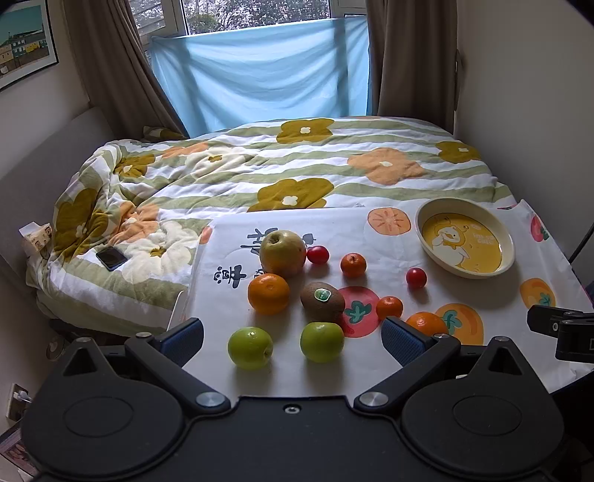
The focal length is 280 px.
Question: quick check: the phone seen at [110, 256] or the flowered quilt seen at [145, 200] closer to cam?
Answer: the phone

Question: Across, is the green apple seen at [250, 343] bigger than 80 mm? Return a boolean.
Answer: false

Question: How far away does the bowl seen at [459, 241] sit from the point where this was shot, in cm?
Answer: approx. 43 cm

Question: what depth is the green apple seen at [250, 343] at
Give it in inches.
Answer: approx. 12 in

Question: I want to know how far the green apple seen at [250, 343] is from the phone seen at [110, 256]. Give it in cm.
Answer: approx. 77 cm

